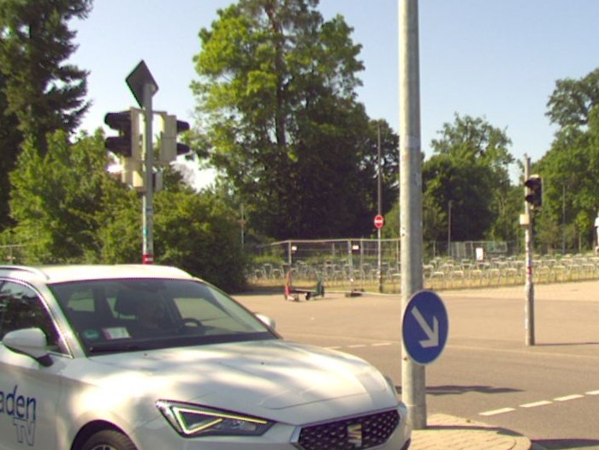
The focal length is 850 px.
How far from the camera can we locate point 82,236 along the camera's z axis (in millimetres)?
36571

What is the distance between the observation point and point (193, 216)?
1317 inches

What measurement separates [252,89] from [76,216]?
944 inches

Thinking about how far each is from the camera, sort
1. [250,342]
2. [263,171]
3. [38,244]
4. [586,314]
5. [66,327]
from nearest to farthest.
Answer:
[250,342], [66,327], [586,314], [38,244], [263,171]

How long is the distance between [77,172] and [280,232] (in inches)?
977

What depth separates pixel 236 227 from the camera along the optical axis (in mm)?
34010

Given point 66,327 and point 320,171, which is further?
point 320,171

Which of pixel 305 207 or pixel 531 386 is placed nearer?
pixel 531 386

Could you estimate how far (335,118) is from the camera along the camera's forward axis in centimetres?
6084

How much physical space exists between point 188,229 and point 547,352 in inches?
804

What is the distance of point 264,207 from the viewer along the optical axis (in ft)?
206

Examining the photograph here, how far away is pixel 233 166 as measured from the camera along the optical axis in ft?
208

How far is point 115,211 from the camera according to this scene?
36.2 metres

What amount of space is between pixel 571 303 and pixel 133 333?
21104mm

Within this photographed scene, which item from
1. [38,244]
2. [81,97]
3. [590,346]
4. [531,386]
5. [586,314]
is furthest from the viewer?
[81,97]

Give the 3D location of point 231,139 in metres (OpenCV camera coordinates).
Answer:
(-4.60, -5.67, 59.32)

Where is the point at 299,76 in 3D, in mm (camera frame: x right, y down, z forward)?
(80, -10318, 61882)

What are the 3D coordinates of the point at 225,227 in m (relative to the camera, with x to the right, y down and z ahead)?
(-2.83, 0.10, 33.53)

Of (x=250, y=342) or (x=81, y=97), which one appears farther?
(x=81, y=97)

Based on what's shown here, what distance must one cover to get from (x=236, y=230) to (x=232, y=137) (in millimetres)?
26087

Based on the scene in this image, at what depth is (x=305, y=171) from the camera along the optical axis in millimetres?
61286

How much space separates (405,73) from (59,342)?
10.8 ft

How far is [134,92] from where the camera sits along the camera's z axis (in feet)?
33.2
